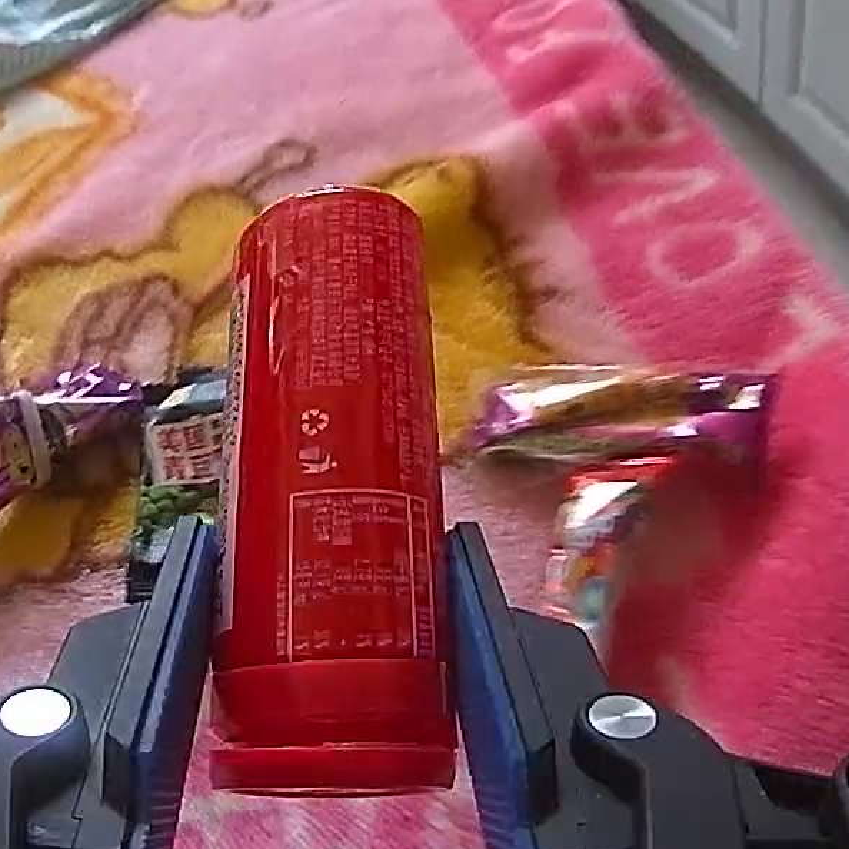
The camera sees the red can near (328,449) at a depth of 4.5in.
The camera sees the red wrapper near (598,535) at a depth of 7.8in.
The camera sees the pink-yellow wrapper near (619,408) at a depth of 8.9in.
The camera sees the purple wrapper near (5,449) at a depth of 10.2in.
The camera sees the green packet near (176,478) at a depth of 9.6in.
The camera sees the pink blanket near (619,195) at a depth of 12.3in.
